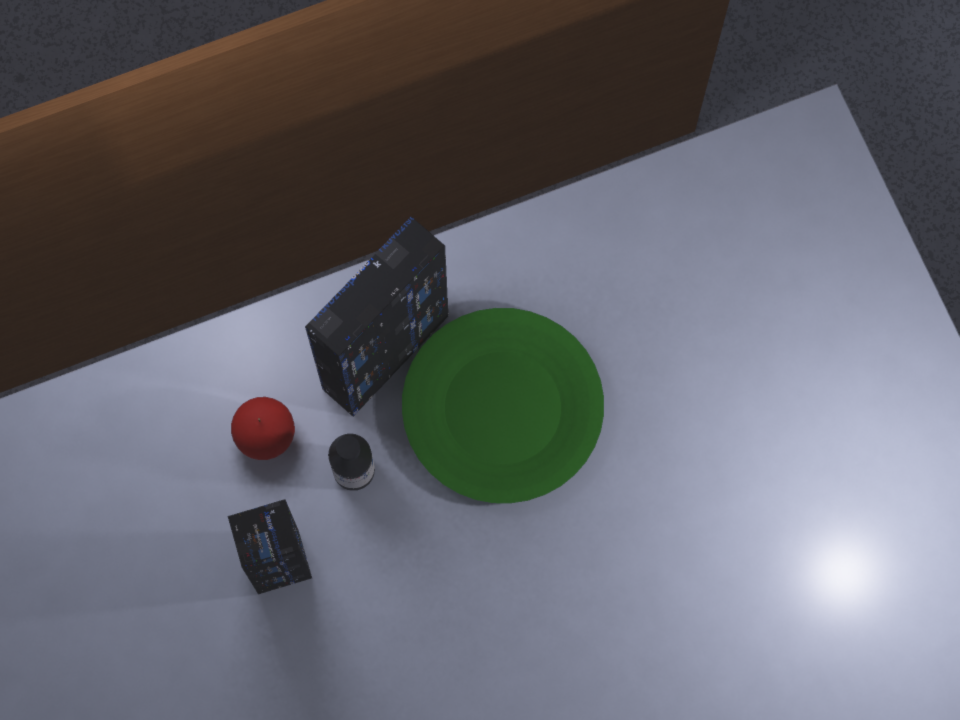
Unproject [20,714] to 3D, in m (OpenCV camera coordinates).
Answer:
(-0.589, 0.454, 2.618)

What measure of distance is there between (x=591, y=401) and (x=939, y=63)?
1.436 m

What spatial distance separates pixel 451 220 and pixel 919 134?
2.886ft

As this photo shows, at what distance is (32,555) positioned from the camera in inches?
105.33

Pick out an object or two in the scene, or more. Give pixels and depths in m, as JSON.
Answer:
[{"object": "bottle", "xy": [351, 462], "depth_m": 2.598}, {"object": "box", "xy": [380, 316], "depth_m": 2.476}]

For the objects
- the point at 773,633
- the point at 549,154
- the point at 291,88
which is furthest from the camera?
the point at 549,154

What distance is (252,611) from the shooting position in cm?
265.5

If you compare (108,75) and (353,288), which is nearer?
(353,288)

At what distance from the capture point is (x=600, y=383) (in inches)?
107.05

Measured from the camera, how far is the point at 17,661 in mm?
2637

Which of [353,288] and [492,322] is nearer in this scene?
[353,288]

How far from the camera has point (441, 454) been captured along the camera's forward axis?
106.33 inches

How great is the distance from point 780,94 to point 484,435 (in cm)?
134.5

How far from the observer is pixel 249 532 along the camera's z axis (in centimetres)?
248.5

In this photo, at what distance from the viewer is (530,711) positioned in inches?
103.13

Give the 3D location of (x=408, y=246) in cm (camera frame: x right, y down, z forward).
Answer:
(-8.7, -13.8, 248.8)

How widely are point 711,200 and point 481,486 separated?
51.5 cm

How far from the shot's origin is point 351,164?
327.5 centimetres
